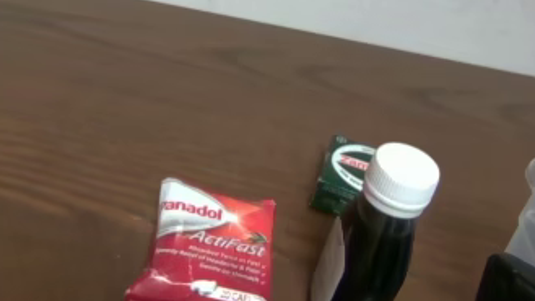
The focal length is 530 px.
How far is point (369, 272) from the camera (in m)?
0.241
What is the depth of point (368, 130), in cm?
46.1
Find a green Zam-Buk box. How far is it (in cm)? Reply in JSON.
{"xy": [347, 160], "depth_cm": 37.1}
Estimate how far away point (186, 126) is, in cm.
42.6
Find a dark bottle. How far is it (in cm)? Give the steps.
Position in the image: (365, 257)
Endpoints: (330, 231), (408, 263)
Apparent size = √((408 − 330)² + (263 − 231)²) = 84 px
Actual size ≈ 4.0 cm
Depth = focal length × actual size ÷ apparent size = 530 × 4.0 ÷ 84 = 25.2 cm
